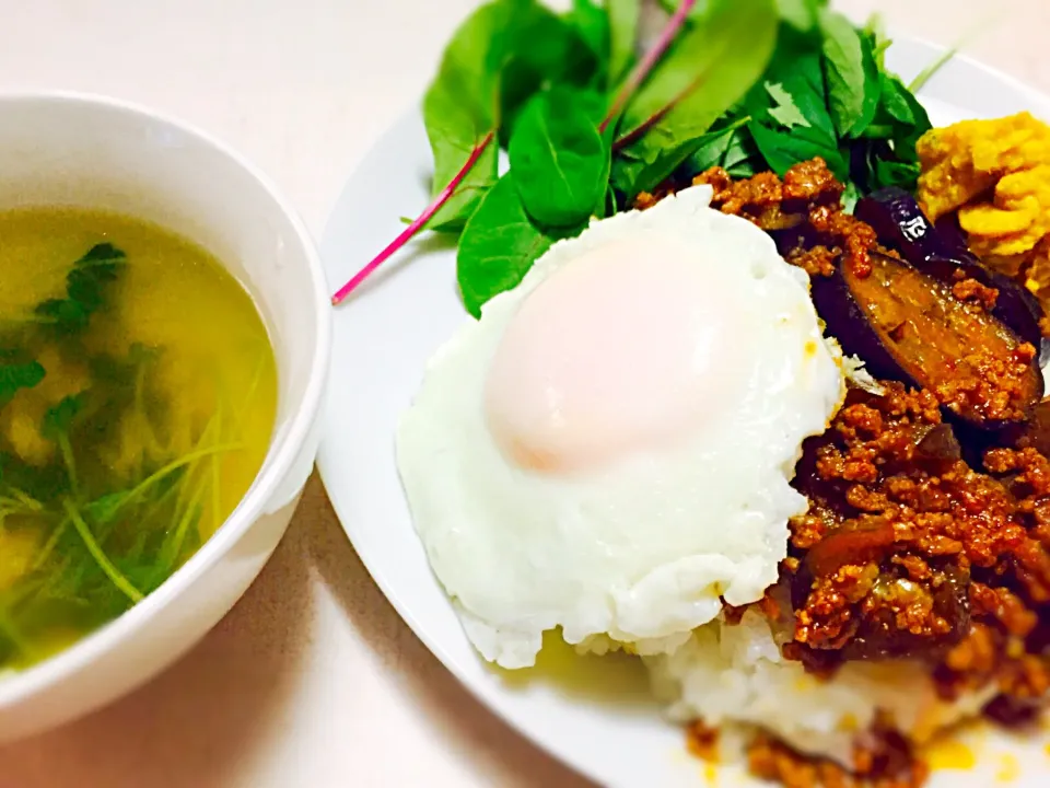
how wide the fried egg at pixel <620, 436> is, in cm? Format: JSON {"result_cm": 9.4}
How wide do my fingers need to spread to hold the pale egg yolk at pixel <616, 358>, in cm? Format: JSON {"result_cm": 4.0}
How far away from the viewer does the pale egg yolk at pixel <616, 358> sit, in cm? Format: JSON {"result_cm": 28.3}
